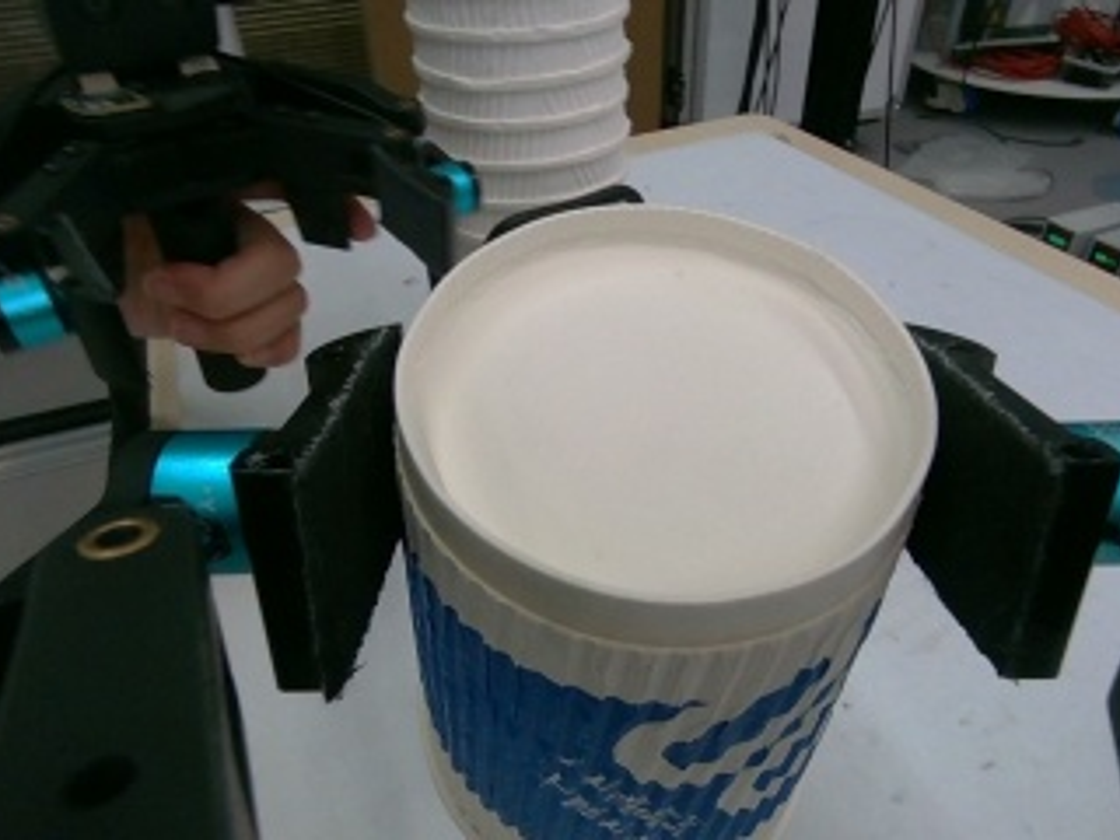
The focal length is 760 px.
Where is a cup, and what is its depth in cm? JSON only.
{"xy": [666, 404], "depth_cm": 9.0}
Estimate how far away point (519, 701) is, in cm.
8.5
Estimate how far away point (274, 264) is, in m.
0.251
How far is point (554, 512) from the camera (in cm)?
8.2
